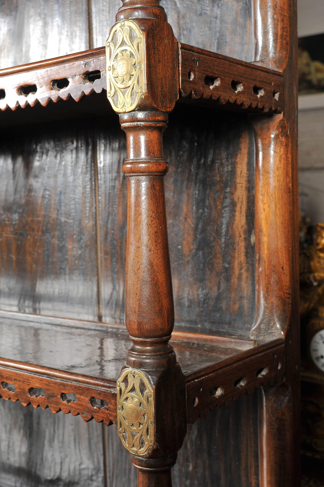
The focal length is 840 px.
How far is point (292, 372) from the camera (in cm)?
136.5
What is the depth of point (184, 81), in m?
1.06
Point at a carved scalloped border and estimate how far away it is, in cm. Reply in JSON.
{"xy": [225, 79], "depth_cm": 113.9}
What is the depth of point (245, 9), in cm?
131.9
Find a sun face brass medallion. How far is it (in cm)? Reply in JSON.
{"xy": [125, 66], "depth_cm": 103.5}
